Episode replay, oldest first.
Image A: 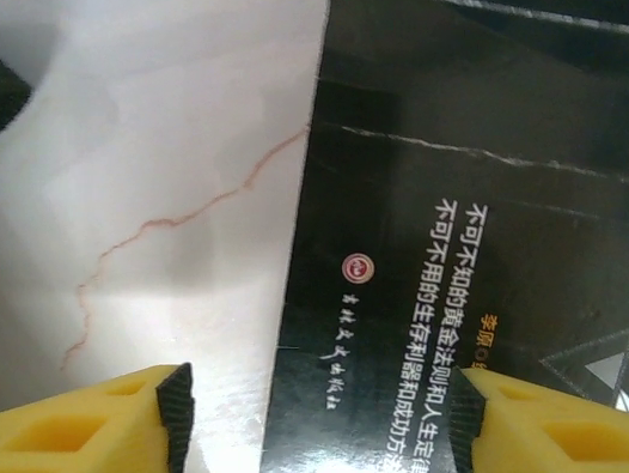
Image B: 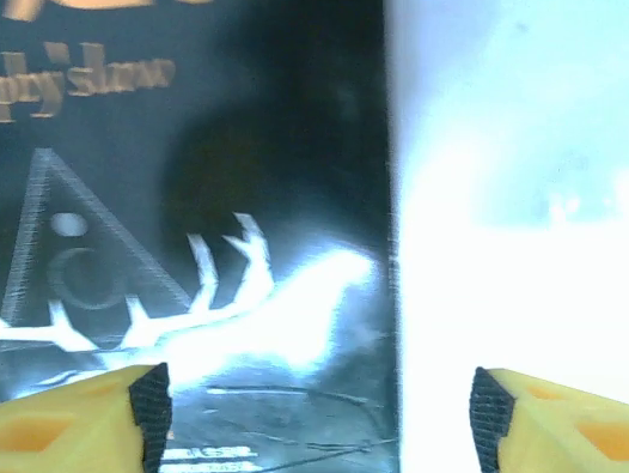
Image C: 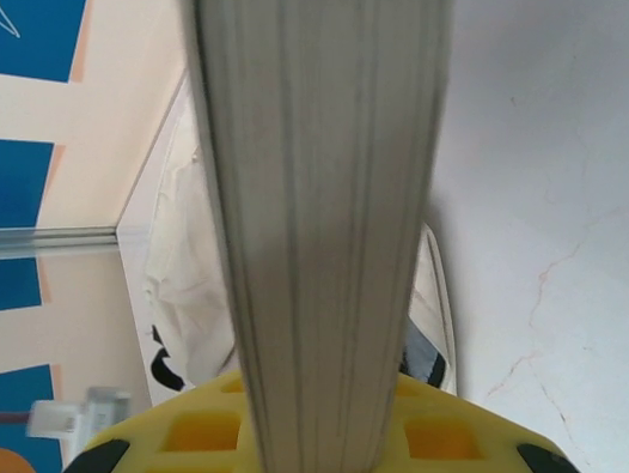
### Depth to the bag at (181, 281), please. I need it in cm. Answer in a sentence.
The picture puts the bag at (181, 281) at a depth of 50.9 centimeters.

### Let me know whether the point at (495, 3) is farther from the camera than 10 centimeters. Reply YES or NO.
YES

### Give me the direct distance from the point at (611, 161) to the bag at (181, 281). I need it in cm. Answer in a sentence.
The segment joining the point at (611, 161) and the bag at (181, 281) has a length of 41.3 centimeters.

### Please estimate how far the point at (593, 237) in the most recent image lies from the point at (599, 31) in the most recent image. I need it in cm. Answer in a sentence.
The 3D distance between the point at (593, 237) in the most recent image and the point at (599, 31) in the most recent image comes to 10.2 centimeters.

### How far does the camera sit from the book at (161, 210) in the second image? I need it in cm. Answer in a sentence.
Relative to the camera, the book at (161, 210) in the second image sits at a depth of 10.6 centimeters.

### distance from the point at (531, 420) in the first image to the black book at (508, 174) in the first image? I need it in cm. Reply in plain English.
Straight-line distance, the point at (531, 420) in the first image to the black book at (508, 174) in the first image: 5.4 centimeters.

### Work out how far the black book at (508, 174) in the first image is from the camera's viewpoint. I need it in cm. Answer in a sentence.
Seen from the camera, the black book at (508, 174) in the first image lies at a depth of 10.3 centimeters.

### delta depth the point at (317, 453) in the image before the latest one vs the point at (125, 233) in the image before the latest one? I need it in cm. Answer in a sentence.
Taking the point at (125, 233) in the image before the latest one as the reference, the point at (317, 453) in the image before the latest one is farther away by 2.8 centimeters.

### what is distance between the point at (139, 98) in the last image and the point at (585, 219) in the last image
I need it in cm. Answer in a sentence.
The segment joining the point at (139, 98) in the last image and the point at (585, 219) in the last image has a length of 61.1 centimeters.

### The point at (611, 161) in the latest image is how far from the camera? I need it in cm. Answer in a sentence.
The distance from the camera to the point at (611, 161) in the latest image is 22.7 centimeters.

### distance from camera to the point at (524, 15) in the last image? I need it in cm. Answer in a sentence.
From the lens, the point at (524, 15) in the last image is about 25.7 centimeters away.

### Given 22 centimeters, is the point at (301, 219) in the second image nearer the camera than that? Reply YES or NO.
YES

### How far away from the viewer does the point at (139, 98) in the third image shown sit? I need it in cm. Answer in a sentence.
From where the picture was taken, the point at (139, 98) in the third image shown is about 66.9 centimeters away.

